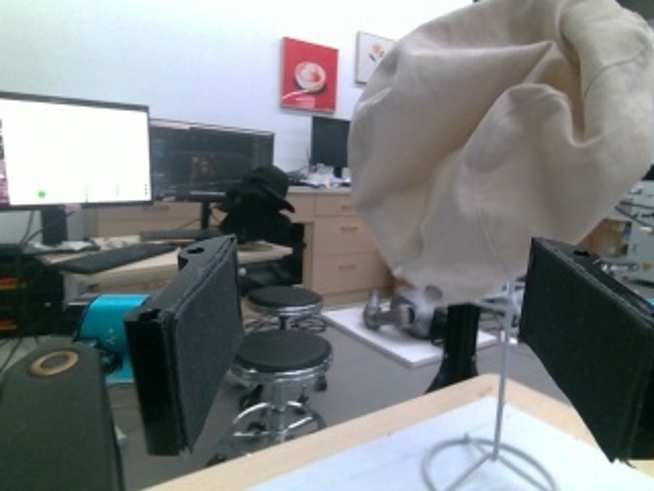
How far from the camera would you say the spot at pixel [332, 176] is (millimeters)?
3576

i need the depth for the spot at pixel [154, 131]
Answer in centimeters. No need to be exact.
180

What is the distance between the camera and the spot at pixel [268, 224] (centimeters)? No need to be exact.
179

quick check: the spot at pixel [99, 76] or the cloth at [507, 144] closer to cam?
cloth at [507, 144]

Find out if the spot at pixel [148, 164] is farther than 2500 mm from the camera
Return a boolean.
False

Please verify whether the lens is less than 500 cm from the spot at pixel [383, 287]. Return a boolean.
True

